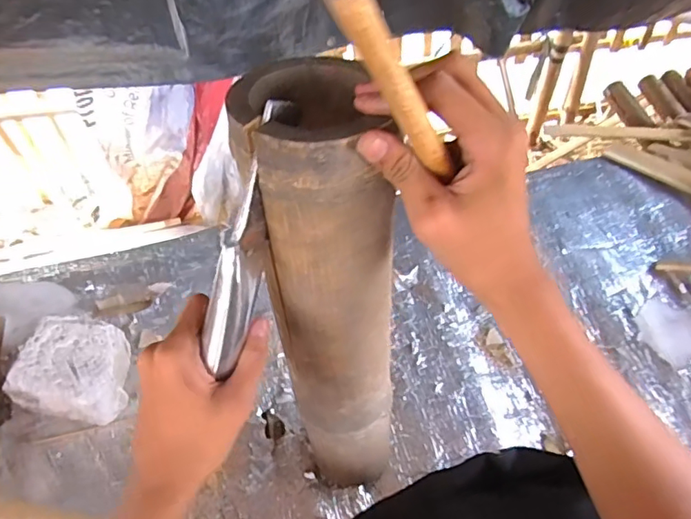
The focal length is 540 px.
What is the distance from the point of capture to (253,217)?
349 millimetres

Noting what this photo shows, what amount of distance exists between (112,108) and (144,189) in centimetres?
28.3

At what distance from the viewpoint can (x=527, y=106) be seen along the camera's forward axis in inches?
60.08

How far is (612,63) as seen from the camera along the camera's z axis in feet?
5.242

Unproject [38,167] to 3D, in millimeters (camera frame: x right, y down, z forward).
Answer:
(-883, -265, 1566)

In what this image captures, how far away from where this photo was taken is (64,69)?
105.6 centimetres

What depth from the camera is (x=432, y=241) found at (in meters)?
0.312

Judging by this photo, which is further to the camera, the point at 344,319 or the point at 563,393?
the point at 344,319

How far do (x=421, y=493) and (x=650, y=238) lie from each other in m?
0.578

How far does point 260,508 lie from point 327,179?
19.85 inches

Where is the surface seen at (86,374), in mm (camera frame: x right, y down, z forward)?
(-321, 142, 676)

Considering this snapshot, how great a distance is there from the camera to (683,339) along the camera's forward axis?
2.560 feet

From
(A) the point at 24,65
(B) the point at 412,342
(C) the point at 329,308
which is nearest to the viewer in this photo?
(C) the point at 329,308

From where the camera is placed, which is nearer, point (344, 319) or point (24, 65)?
point (344, 319)

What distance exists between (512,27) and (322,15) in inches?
16.26

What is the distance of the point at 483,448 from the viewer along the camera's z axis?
710 mm

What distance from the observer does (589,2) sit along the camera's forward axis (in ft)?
4.002

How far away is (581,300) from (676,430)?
209 millimetres

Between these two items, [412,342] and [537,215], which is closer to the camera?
[412,342]

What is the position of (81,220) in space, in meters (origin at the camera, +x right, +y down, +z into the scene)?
(-0.732, -0.108, 1.512)

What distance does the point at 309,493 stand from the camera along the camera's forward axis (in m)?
0.681

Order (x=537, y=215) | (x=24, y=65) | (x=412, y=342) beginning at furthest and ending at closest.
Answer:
1. (x=24, y=65)
2. (x=537, y=215)
3. (x=412, y=342)

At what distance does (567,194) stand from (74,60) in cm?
93.8
